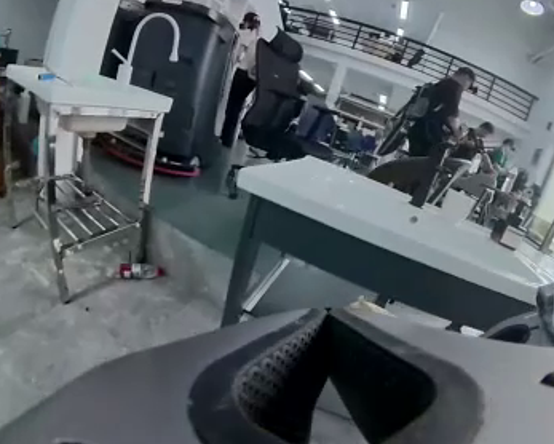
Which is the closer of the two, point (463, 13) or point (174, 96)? Point (174, 96)
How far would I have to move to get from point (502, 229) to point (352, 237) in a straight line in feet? 1.7 ft
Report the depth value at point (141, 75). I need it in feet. 4.0 ft
